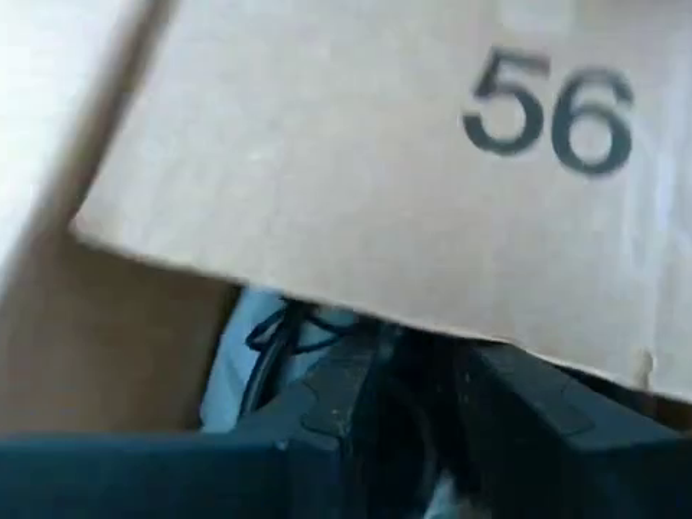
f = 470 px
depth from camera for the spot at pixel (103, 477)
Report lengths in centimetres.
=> 3.6
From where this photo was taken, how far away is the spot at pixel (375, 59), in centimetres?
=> 10.7
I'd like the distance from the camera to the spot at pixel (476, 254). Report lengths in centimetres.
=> 9.6
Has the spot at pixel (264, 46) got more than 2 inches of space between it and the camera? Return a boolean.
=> True
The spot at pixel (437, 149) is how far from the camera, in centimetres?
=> 10.2
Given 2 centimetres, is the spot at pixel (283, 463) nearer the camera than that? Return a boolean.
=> False
